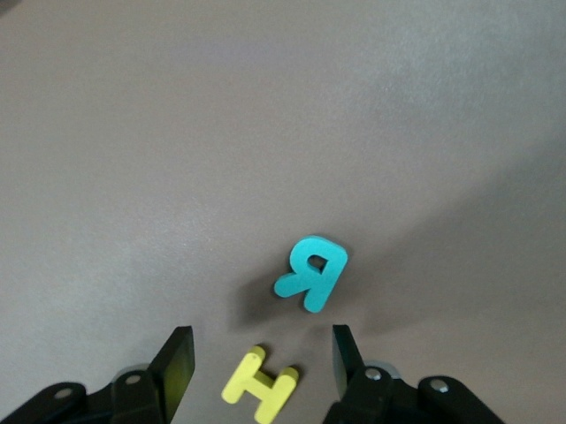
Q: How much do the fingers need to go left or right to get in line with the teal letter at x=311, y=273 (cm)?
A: right 2.4 centimetres
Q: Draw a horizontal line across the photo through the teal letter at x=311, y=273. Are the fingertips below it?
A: yes
